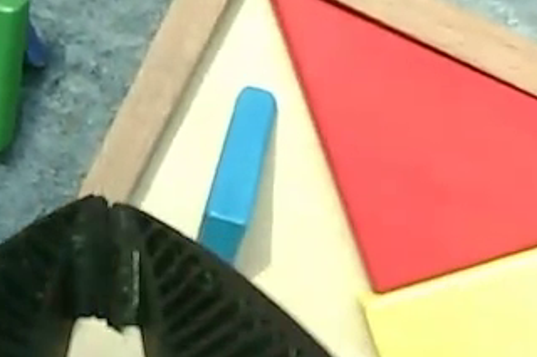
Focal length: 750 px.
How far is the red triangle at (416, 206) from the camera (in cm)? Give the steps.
True size: about 4.8 cm
Opposite edges: (378, 288), (479, 71)
Apparent size = sqrt((479 - 378)^2 + (288 - 71)^2) = 239 px
Distance from the camera = focal length * true size / apparent size = 750 * 4.8 / 239 = 15.1 cm
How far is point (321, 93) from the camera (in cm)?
15.3
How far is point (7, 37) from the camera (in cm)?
15.2
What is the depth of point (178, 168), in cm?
16.4
